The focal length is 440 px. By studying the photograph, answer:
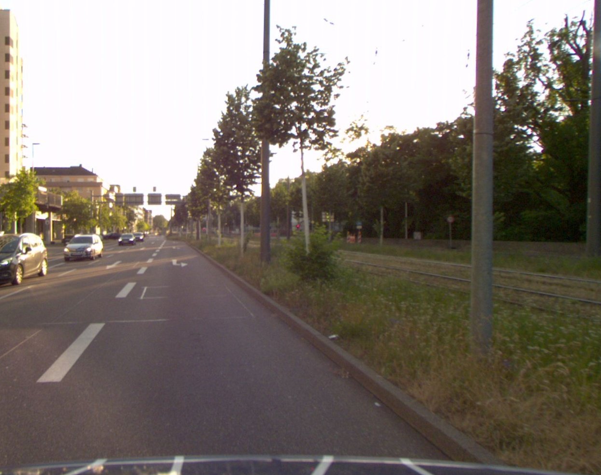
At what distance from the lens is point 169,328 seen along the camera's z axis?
721cm

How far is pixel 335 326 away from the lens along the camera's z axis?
6834 mm

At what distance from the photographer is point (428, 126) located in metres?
49.8

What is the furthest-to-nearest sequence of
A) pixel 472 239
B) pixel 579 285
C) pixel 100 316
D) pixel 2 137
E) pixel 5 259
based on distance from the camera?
pixel 2 137
pixel 472 239
pixel 579 285
pixel 5 259
pixel 100 316

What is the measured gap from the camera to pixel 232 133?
61.8ft

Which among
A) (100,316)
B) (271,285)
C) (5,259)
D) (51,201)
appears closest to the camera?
(100,316)

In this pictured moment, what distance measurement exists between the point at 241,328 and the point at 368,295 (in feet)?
9.29

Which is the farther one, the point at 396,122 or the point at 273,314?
the point at 396,122

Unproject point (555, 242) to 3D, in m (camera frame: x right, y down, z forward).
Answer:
(16.36, 0.33, 36.22)

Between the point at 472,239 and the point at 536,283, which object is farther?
the point at 472,239

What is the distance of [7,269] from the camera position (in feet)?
37.0

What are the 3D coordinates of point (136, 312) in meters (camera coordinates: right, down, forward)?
(-3.42, 1.57, 8.56)

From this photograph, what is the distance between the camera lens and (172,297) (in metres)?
10.5

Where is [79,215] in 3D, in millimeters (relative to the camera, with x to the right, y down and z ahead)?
(-26321, -2673, 47378)

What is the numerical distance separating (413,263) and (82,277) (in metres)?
13.5

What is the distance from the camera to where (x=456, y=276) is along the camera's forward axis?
49.6 feet

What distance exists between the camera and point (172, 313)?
8.62m

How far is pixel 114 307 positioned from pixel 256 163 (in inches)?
421

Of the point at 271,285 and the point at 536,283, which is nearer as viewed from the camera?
the point at 271,285

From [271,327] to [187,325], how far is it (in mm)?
1474

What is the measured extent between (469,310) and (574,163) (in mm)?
30741

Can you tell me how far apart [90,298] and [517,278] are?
483 inches

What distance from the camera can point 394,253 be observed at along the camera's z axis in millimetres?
25734
